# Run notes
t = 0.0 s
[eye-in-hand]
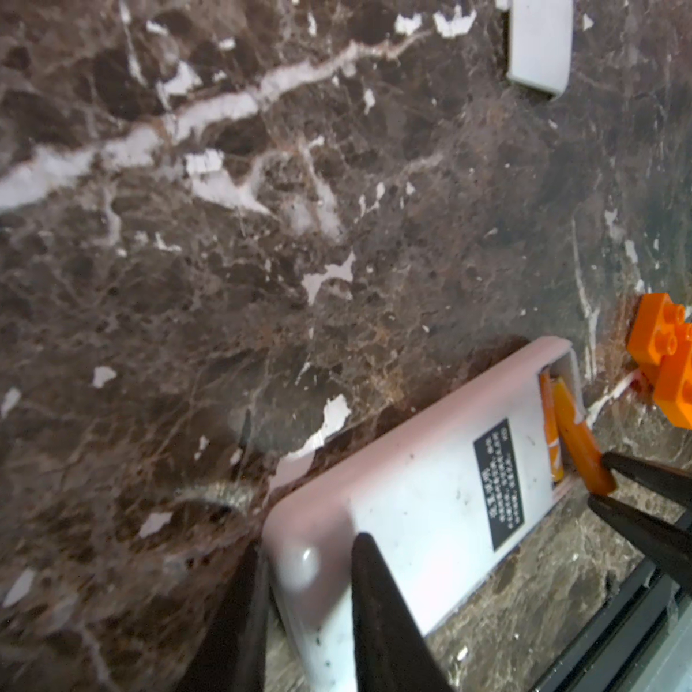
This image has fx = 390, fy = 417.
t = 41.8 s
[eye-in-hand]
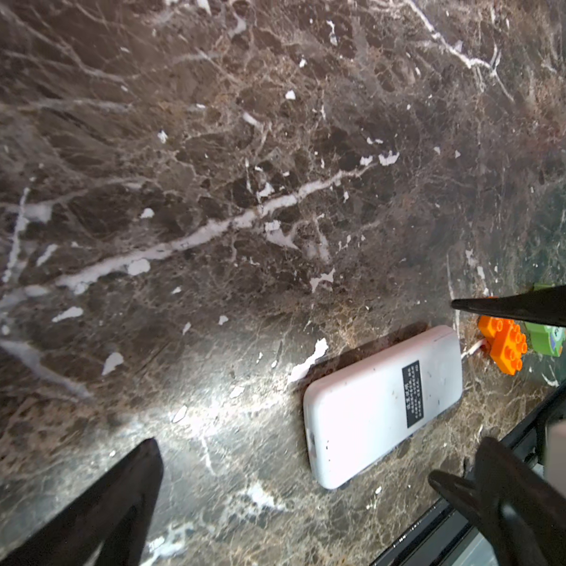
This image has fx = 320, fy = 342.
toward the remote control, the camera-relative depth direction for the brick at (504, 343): closer
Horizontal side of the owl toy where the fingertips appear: left
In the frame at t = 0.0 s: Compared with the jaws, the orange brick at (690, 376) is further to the right in the image.
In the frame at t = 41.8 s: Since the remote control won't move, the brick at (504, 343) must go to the left in the image to meet it.
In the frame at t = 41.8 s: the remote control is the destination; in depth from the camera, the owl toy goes closer
